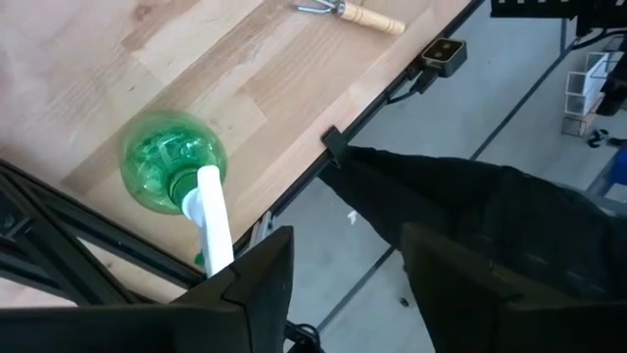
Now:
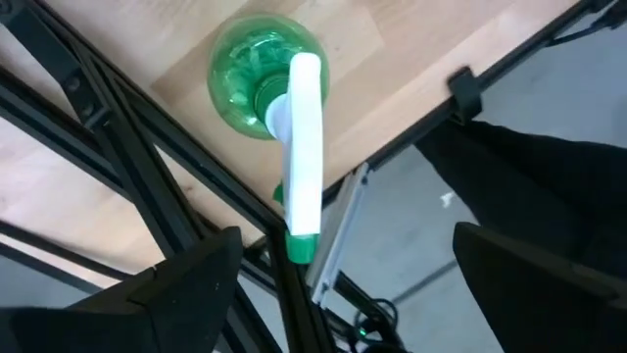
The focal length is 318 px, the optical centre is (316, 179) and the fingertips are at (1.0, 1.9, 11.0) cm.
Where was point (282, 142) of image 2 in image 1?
[197, 225]
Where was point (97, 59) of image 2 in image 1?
[5, 169]
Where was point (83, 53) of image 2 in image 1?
out of view
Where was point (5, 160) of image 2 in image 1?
out of view
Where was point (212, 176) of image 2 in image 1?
[131, 250]
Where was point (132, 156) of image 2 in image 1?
[61, 254]
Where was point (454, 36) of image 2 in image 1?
[319, 106]
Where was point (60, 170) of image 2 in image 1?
out of view
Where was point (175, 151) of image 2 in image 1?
[93, 235]
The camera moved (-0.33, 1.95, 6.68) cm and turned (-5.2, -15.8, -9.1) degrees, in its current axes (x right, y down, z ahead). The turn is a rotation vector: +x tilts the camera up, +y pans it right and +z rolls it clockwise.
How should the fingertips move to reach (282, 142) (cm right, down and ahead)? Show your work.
Same point in image 1: (197, 225)
Lens distortion: small
With the camera's turn undone = (197, 225) rotated by (5.2, 15.8, 9.1) degrees = (287, 183)
Shift in y = 183 - 142 = 41 px
Pixels from centre = 183 - 179 = 4 px
Depth = (focal length * move down - pixels from centre * move ahead) / shift = (318 * 1.95 - 4 * 6.68) / 41 = (620.1 - 26.72) / 41 = 593.38 / 41 = 14.5 cm
Right of the camera = (x - centre x) * depth / focal length = (282 - 316) * 14.5 / 318 = -1.6 cm
Down from the camera = (y - centre y) * depth / focal length = (142 - 179) * 14.5 / 318 = -1.7 cm
From the fingertips = (right, down, depth) - fingertips = (-1.6, -1.7, 14.5) - (1.0, 1.9, 11.0) = (-2.6, -3.6, 3.5) cm
Would closing now pinch that exact spot? no
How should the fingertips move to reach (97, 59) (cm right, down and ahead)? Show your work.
Same point in image 1: (5, 169)
Lens distortion: small
With the camera's turn undone = (5, 169) rotated by (5.2, 15.8, 9.1) degrees = (146, 110)
Shift in y = 110 - 59 = 51 px
Pixels from centre = 110 - 179 = -69 px
Depth = (focal length * move down - pixels from centre * move ahead) / shift = (318 * 1.95 - (-69) * 6.68) / 51 = (620.1 - (-460.92)) / 51 = 1081.02 / 51 = 21.2 cm
Right of the camera: about -14.8 cm
Down from the camera: about -8.1 cm
From the fingertips = (right, down, depth) - fingertips = (-14.8, -8.1, 21.2) - (1.0, 1.9, 11.0) = (-15.8, -10.0, 10.2) cm
Would closing now pinch that exact spot? no
